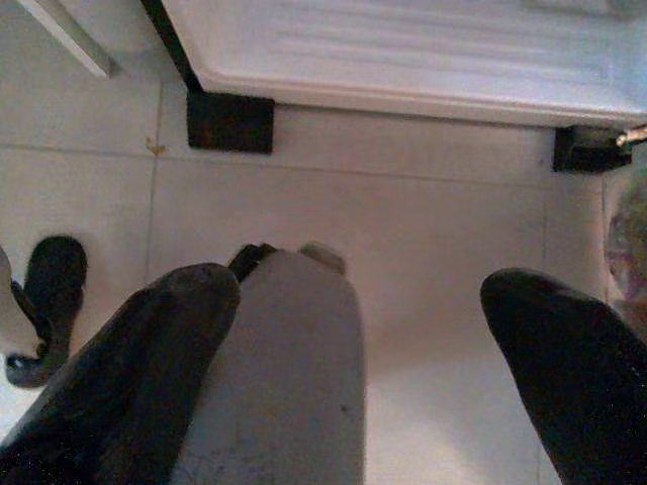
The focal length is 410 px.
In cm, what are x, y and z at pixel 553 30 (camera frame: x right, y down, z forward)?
(28.7, -25.8, 50.2)

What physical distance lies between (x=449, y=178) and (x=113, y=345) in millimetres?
588

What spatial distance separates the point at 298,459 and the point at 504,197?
0.598 meters

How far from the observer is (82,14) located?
47.2 cm

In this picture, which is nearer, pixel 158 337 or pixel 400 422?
pixel 158 337

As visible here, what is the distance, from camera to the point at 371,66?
0.514 metres

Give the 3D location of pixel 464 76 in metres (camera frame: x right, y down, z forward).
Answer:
(0.183, -0.208, 0.520)

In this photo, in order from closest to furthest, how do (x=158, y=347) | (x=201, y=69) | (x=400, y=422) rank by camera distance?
(x=158, y=347)
(x=201, y=69)
(x=400, y=422)

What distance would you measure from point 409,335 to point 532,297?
0.543m

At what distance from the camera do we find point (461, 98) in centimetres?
53.4

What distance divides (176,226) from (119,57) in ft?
0.763

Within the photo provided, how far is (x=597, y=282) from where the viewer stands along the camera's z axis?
2.127 feet

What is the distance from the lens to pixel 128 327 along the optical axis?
0.067m

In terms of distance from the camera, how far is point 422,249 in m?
0.604

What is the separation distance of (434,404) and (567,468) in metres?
0.586

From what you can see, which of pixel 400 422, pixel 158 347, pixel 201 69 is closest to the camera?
pixel 158 347

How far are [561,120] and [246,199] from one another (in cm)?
46.8

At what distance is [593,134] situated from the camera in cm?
59.4

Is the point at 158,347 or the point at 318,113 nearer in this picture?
the point at 158,347

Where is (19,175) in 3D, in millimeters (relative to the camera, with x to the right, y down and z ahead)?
(-399, -83, 536)

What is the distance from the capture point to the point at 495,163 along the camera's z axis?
23.81 inches

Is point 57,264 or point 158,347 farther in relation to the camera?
point 57,264

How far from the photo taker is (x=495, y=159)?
0.604 m
